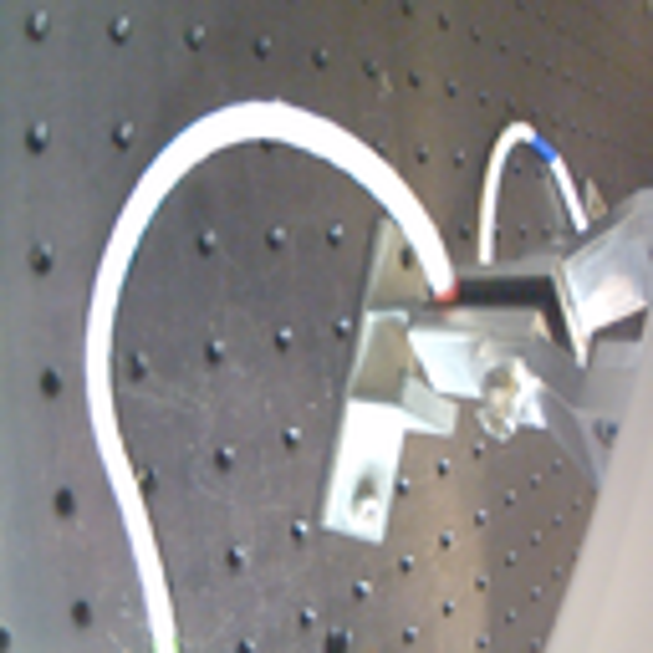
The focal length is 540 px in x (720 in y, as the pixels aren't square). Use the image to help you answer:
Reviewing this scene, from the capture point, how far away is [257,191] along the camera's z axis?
16.2 centimetres

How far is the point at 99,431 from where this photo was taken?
0.131 metres

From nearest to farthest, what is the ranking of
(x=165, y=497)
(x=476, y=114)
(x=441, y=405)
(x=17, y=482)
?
1. (x=17, y=482)
2. (x=165, y=497)
3. (x=441, y=405)
4. (x=476, y=114)

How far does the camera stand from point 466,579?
22.2 centimetres

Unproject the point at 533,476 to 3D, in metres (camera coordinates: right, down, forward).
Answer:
(0.106, 0.056, 0.258)

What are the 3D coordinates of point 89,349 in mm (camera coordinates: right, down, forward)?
(-59, 4, 129)

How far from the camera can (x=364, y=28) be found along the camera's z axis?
7.51 inches

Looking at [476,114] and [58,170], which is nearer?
[58,170]

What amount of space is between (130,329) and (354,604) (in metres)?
0.106

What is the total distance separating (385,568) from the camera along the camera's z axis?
0.193 m

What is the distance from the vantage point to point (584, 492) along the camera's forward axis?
292 millimetres

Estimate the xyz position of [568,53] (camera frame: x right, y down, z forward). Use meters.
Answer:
(0.149, -0.126, 0.292)

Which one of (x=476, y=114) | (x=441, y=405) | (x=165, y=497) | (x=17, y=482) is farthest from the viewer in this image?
(x=476, y=114)

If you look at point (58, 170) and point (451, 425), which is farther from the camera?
point (451, 425)

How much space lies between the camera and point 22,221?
0.121 metres

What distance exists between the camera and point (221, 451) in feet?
0.507

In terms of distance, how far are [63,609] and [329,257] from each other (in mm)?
114

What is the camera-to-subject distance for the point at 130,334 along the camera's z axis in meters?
0.138

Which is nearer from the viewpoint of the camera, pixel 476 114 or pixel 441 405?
pixel 441 405

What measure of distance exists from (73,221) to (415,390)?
105 millimetres

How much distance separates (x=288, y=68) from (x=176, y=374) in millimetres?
83

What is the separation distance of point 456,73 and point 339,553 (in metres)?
0.157
